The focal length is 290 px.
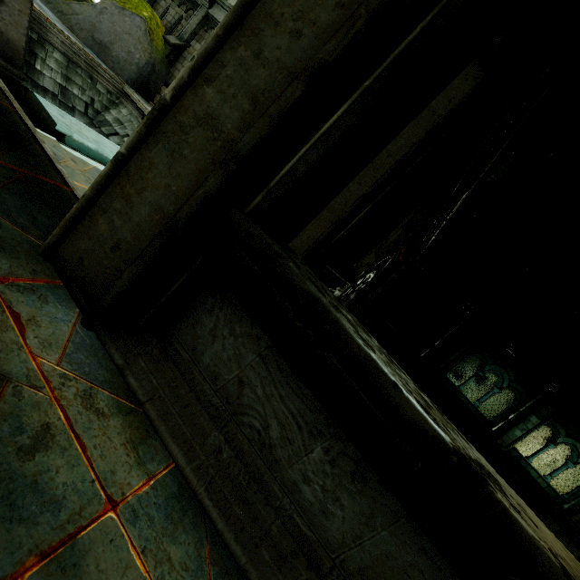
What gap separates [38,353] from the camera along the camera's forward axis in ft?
3.93

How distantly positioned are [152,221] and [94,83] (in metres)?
12.5

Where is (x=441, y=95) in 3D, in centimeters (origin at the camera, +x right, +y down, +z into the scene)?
(177, -227, 338)

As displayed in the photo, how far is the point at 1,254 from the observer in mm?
1407

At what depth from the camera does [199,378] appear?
1478 millimetres

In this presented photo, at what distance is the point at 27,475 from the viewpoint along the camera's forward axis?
90cm

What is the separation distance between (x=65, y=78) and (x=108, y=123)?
1508 mm

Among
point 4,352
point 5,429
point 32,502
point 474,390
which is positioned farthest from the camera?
point 474,390

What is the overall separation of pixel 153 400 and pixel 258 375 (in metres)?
0.50

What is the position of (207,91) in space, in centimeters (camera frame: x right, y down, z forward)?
(-39, -93, 137)

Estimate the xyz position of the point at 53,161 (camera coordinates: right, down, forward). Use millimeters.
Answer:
(-2072, -1125, 2545)

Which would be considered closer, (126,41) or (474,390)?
(126,41)

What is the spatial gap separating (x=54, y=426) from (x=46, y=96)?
11.8 meters

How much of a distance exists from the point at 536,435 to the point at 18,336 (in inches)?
1239

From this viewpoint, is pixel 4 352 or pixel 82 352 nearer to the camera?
pixel 4 352

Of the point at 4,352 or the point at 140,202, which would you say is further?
the point at 140,202

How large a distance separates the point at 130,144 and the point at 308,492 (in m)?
1.86

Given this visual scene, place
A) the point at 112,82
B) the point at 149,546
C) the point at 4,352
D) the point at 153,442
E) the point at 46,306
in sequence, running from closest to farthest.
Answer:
1. the point at 149,546
2. the point at 4,352
3. the point at 153,442
4. the point at 46,306
5. the point at 112,82

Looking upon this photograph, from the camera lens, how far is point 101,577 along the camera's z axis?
860 mm

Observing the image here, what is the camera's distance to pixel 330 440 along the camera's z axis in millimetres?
1287

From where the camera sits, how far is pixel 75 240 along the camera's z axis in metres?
1.56

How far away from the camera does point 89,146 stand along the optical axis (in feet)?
14.4

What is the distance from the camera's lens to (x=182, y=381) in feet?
4.77
